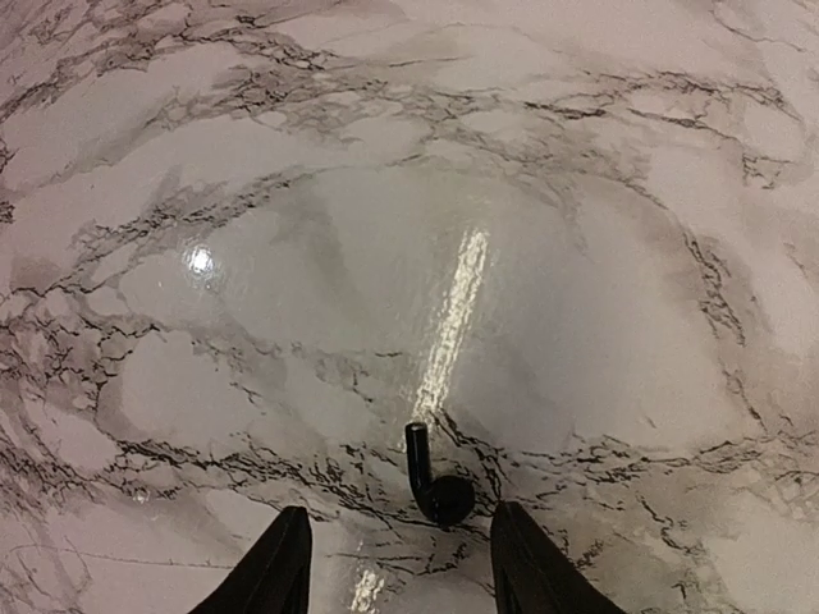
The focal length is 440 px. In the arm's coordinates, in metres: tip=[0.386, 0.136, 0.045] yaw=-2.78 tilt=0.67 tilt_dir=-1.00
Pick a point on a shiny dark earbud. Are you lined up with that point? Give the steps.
Shiny dark earbud: pixel (444, 498)
Going straight down, the gripper lands at: (418, 499)
Gap right in the picture: about 0.008 m
Gap up in the picture: about 0.001 m
Picture right, in the arm's axes = (cos(yaw), sin(yaw)) = (cos(-2.78), sin(-2.78)) = (-0.935, -0.354)
Picture up, in the arm's axes = (-sin(yaw), cos(yaw)) = (0.354, -0.935)
Move = gap right * picture right + gap up * picture up = 0.008 * (-0.935, -0.354) + 0.001 * (0.354, -0.935) = (-0.007, -0.004) m
New position = tip + move = (0.386, 0.136) + (-0.007, -0.004) = (0.379, 0.132) m
Length of the move = sqrt((-0.007)^2 + (-0.004)^2) = 0.008 m
Lined up (within 0.02 m)? 0.008 < 0.02, so yes
